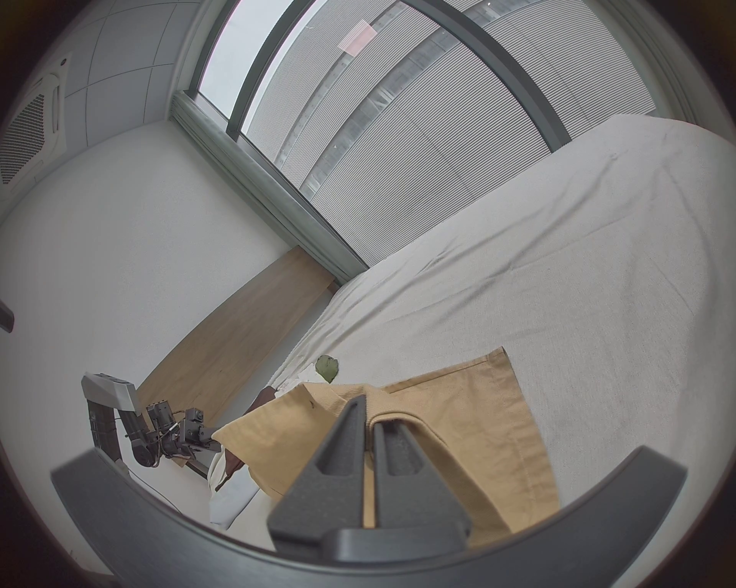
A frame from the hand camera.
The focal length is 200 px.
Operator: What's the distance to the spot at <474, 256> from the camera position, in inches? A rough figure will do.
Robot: About 17 inches.
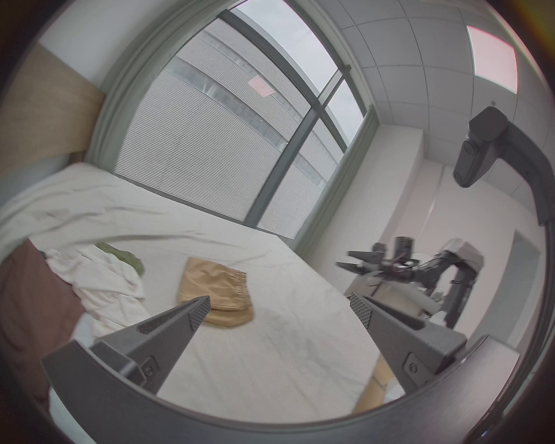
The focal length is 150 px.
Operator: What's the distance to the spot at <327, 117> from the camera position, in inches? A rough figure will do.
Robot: About 62 inches.
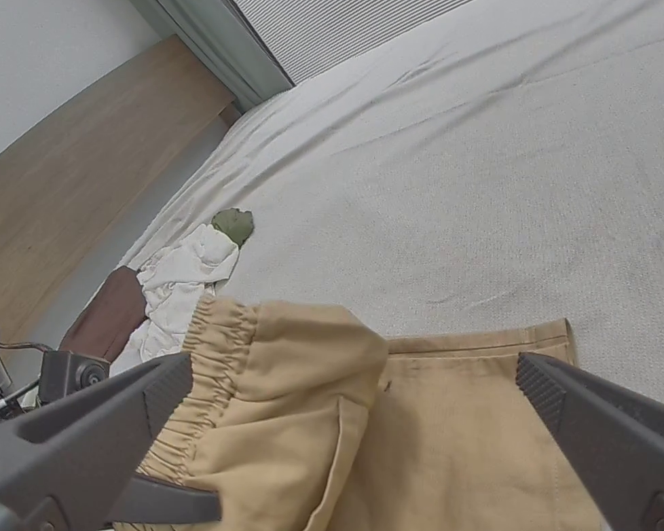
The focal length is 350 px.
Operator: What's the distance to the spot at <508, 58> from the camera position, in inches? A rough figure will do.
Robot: About 17 inches.
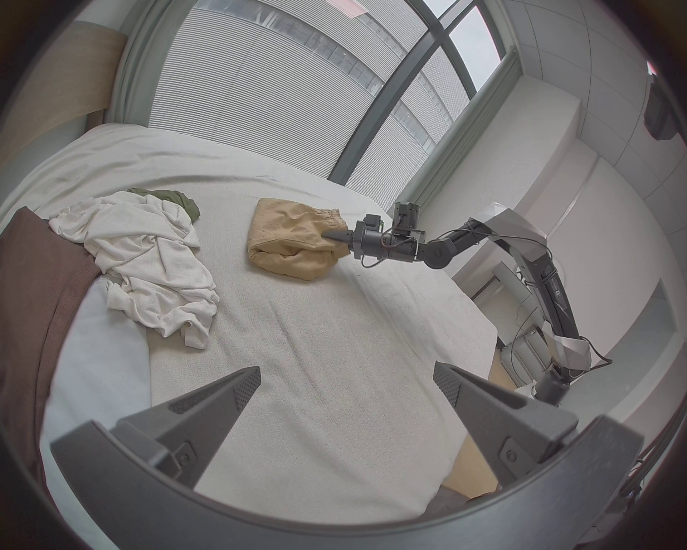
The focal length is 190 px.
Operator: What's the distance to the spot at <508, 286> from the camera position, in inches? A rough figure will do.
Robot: About 62 inches.
